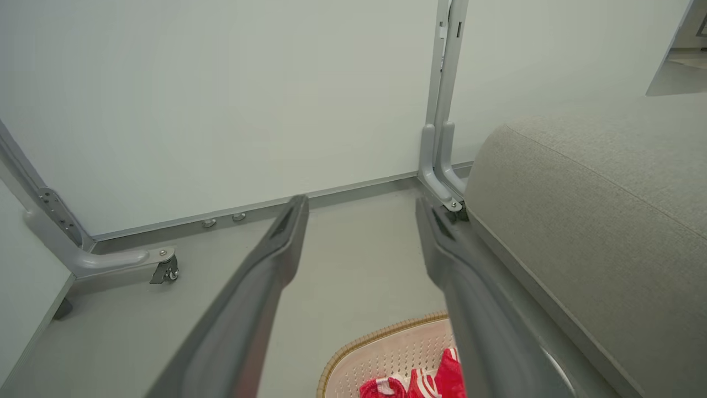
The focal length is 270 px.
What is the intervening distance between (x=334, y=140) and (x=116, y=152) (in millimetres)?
510

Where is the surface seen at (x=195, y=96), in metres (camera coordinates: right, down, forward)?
(-0.345, -0.205, 0.582)

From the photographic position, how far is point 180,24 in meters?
0.507

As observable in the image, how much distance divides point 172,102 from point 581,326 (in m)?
0.879

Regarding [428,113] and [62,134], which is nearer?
[62,134]

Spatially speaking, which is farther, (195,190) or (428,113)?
(428,113)

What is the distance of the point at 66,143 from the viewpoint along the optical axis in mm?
548

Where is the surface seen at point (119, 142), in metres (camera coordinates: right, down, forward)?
(-0.522, -0.106, 0.581)

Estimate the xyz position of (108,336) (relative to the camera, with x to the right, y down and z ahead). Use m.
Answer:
(-0.522, 0.314, 0.543)

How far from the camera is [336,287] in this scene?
2.068 ft

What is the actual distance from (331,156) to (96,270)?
0.617m

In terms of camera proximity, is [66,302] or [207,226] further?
[207,226]

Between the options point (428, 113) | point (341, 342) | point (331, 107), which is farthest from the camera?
point (428, 113)

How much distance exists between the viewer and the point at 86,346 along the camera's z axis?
20.71 inches

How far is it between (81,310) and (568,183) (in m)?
1.034

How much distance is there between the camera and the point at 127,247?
2.392ft

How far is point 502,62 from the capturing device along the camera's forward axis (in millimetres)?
765

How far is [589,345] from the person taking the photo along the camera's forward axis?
16.14 inches

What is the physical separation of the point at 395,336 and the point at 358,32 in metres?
0.621

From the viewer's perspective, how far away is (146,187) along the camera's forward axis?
0.653m

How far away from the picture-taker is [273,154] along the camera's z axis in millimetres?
711

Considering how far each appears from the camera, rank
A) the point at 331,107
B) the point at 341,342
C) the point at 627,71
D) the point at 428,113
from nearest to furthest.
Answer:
the point at 341,342, the point at 331,107, the point at 428,113, the point at 627,71

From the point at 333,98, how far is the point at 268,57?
0.175 metres
